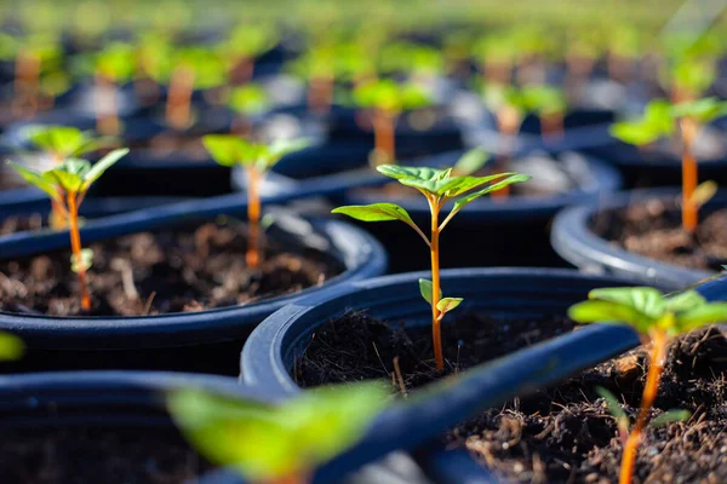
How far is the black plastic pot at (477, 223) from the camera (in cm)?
59.7
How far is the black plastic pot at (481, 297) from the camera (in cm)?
46.5
